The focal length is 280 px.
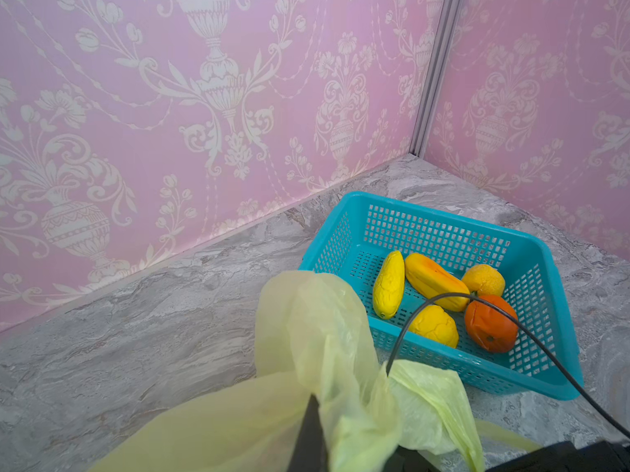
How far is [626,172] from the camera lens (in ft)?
1.747

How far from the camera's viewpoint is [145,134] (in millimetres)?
457

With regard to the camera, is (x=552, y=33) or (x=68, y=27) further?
(x=552, y=33)

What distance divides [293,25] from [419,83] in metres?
0.440

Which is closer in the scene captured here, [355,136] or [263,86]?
[263,86]

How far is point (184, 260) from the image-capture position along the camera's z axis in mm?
567

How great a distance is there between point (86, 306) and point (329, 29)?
646 mm

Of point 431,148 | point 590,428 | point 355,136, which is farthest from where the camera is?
point 431,148

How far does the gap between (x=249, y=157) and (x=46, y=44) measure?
30.5 centimetres

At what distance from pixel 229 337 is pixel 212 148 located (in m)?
0.319

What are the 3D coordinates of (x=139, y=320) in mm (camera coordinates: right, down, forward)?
(-286, 130, 473)

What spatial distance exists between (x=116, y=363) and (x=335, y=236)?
14.82 inches

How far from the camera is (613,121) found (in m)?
0.523

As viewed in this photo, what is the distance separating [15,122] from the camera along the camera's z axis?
1.217 feet

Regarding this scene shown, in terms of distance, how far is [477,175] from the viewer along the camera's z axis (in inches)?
31.17

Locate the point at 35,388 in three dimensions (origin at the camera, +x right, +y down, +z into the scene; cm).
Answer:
(-38.1, 19.5, 40.2)

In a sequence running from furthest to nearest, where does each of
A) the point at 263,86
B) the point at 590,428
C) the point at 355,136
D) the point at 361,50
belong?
the point at 355,136, the point at 361,50, the point at 263,86, the point at 590,428

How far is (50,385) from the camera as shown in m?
0.404

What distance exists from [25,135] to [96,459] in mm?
389

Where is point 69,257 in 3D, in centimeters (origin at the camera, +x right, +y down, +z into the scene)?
(-40.6, 3.3, 48.6)

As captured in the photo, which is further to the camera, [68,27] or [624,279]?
[624,279]

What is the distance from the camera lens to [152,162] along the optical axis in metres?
0.483

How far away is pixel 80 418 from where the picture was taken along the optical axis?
14.71 inches
